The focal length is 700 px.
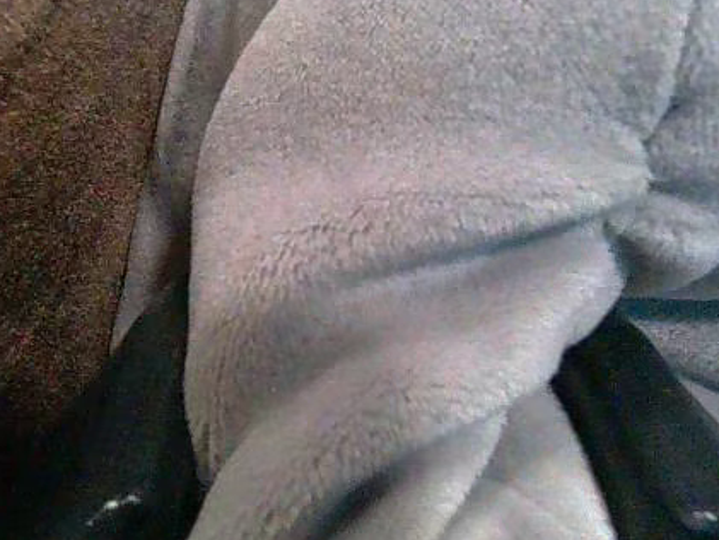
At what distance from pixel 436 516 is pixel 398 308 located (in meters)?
0.02

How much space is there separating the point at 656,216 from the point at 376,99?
0.03 metres

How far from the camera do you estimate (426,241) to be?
0.06 meters

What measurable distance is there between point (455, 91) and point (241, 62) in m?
0.02

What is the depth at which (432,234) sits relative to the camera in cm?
6.3

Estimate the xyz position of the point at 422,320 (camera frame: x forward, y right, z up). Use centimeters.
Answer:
(6.3, 0.6, -0.4)

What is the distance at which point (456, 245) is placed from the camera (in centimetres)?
6.3

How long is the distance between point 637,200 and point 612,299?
0.033ft

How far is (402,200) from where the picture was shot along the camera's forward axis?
0.06 metres

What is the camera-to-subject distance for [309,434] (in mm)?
56

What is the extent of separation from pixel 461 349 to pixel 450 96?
2.4cm

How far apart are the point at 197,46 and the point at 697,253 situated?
0.231 ft

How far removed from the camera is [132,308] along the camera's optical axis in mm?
101

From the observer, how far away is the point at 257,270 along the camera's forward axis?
6.7 centimetres

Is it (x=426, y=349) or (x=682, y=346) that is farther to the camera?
(x=682, y=346)

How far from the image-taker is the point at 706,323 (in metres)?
0.10

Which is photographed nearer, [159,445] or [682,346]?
[159,445]

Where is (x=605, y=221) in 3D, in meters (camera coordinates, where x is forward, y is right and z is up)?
(0.071, 0.024, 0.005)

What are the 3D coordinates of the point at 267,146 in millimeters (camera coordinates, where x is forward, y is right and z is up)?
(68, -9, 12)

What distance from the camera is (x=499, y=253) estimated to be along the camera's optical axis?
65 millimetres

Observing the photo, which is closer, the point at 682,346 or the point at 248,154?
the point at 248,154
